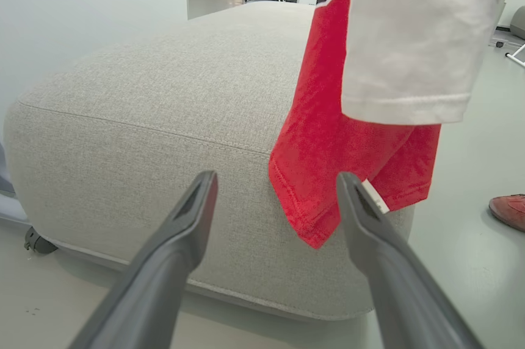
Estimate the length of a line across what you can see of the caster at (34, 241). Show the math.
Actual size ≈ 5.3 cm
Edges: (25, 234), (48, 253)
Size in pixels = √((48 − 25)² + (253 − 234)²) = 30 px
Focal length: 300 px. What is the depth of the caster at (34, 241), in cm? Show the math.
Depth = focal length × actual size ÷ size in pixels = 300 × 5.3 ÷ 30 = 53.0 cm
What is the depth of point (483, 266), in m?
0.626
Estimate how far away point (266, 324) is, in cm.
48.9
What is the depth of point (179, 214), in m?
0.087
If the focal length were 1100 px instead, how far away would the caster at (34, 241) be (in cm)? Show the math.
Depth = focal length × actual size ÷ size in pixels = 1100 × 5.3 ÷ 30 = 194.3 cm
